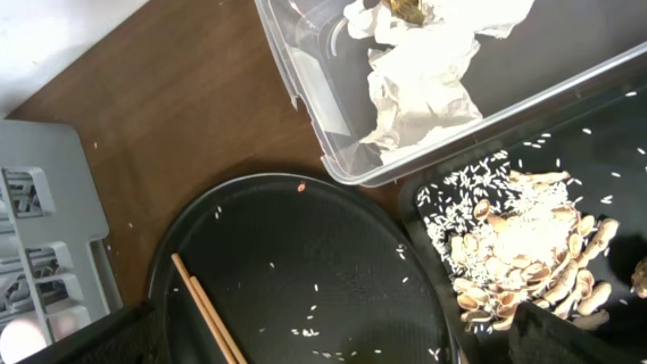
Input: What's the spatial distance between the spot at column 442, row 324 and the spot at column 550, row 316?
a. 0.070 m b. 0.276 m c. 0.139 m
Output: b. 0.276 m
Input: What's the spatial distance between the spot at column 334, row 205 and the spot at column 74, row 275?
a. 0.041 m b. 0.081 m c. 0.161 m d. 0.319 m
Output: d. 0.319 m
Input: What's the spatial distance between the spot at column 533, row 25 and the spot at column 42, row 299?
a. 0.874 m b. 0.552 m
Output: b. 0.552 m
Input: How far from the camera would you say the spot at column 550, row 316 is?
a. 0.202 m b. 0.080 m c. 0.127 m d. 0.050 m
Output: b. 0.080 m
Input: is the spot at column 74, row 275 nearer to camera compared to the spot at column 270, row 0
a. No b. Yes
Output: a. No
